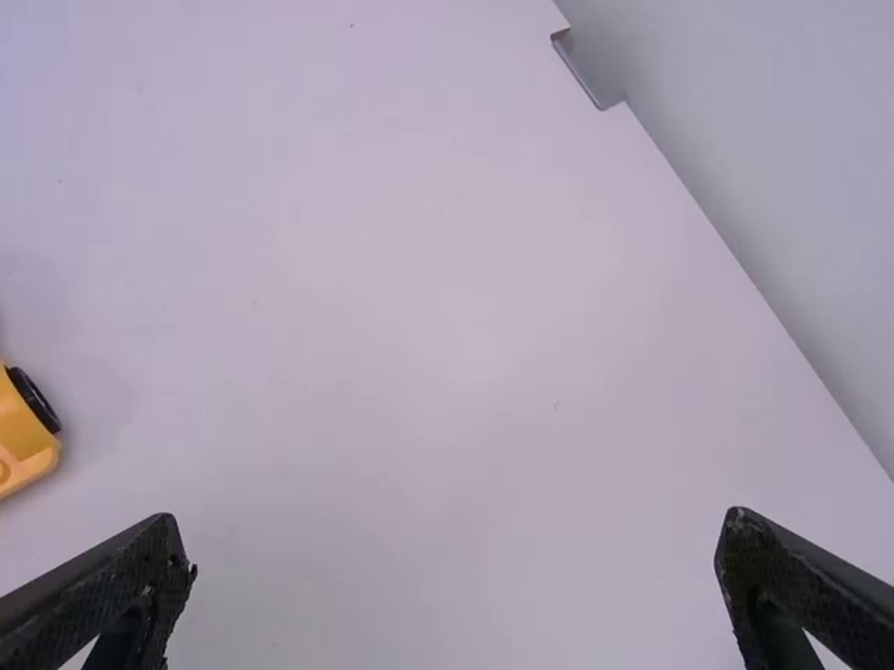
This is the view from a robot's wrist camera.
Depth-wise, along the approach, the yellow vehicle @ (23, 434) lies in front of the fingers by 7.2 cm.
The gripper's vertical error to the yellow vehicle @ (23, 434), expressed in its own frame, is 3.0 cm down.
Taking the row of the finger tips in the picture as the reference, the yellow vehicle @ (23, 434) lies above it.
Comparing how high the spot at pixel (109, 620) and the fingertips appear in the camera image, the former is lower.
